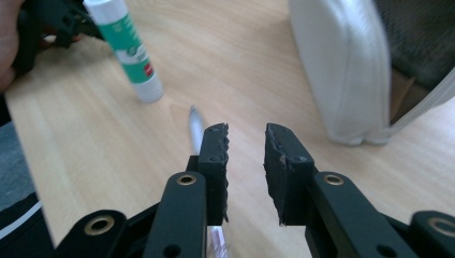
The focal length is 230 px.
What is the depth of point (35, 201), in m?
0.29
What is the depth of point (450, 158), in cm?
15.5
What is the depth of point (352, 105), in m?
0.14
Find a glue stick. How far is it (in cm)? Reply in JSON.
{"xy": [107, 11], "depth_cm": 16.3}
